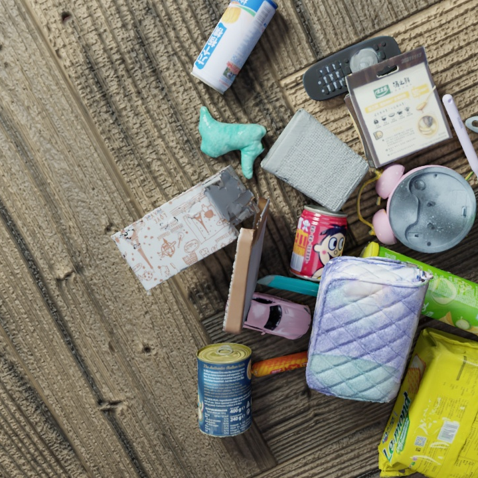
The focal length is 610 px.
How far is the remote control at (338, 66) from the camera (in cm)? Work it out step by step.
Opposite edges: (305, 89), (397, 43)
True size across the line of sight ≈ 13.8 cm
Size in the image = √((397 − 305)² + (89 − 43)²) = 103 px
Distance from the camera = focal length × true size ÷ size in the image = 610 × 13.8 ÷ 103 = 81.7 cm
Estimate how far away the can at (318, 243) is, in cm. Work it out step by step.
Opposite edges: (326, 208), (311, 281)
True size across the line of sight ≈ 10.1 cm
Size in the image = √((326 − 311)² + (281 − 208)²) = 75 px
Distance from the camera = focal length × true size ÷ size in the image = 610 × 10.1 ÷ 75 = 82.1 cm
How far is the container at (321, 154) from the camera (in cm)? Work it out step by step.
Opposite edges: (278, 136), (355, 189)
True size across the line of sight ≈ 12.2 cm
Size in the image = √((355 − 278)² + (189 − 136)²) = 93 px
Distance from the camera = focal length × true size ÷ size in the image = 610 × 12.2 ÷ 93 = 80.0 cm
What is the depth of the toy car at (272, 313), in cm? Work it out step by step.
Opposite edges: (248, 309), (310, 325)
True size across the line of sight ≈ 9.0 cm
Size in the image = √((310 − 248)² + (325 − 309)²) = 64 px
Distance from the camera = focal length × true size ÷ size in the image = 610 × 9.0 ÷ 64 = 85.8 cm
